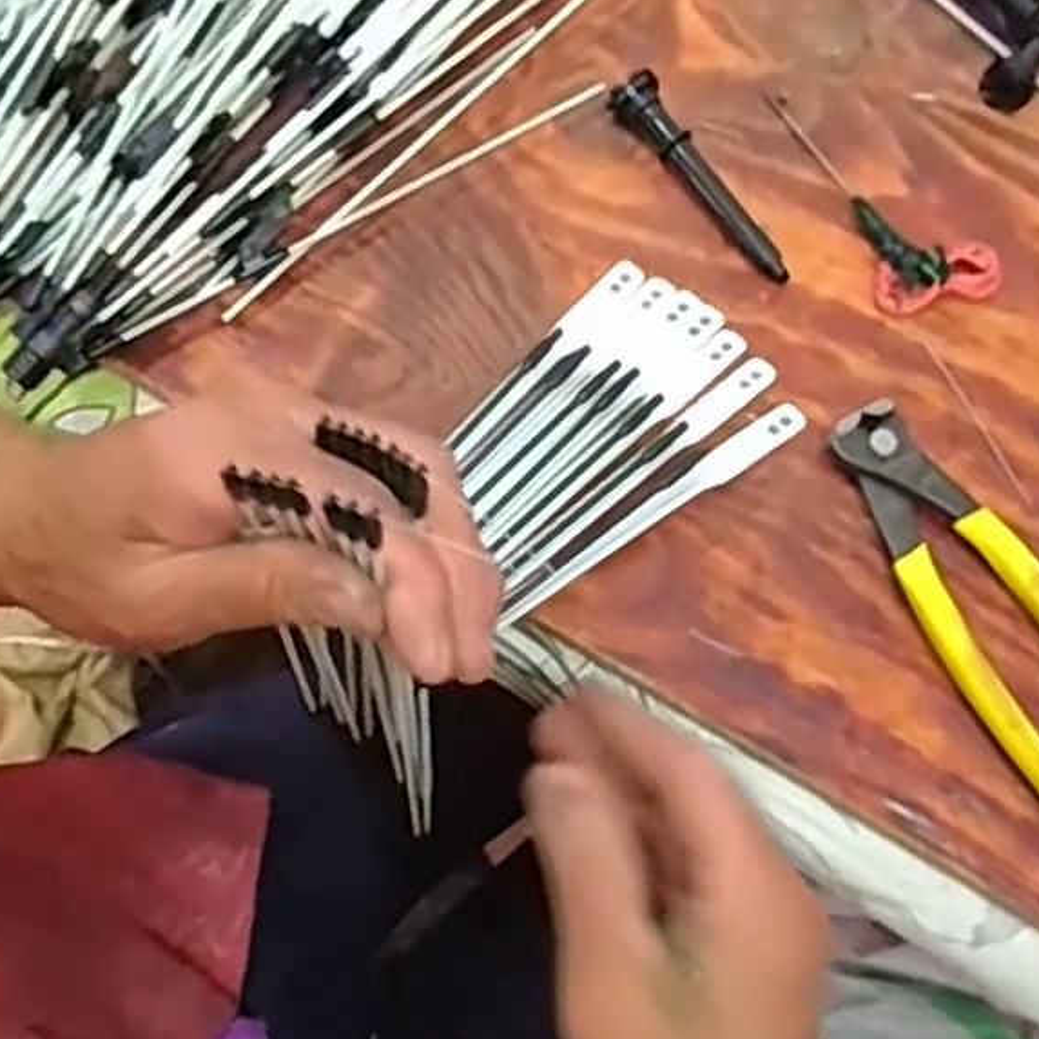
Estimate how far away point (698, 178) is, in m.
0.423
